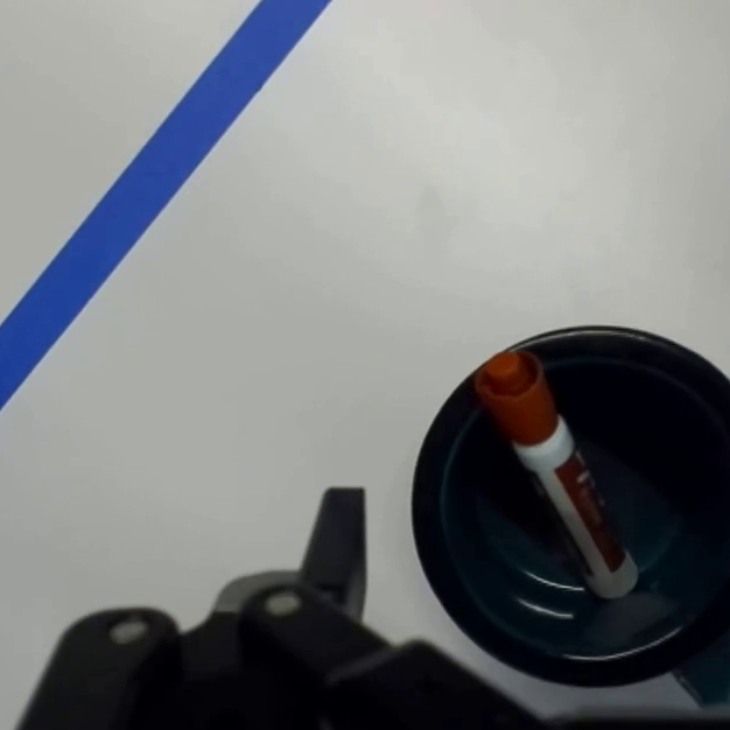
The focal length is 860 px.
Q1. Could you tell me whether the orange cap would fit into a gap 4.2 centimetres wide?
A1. yes

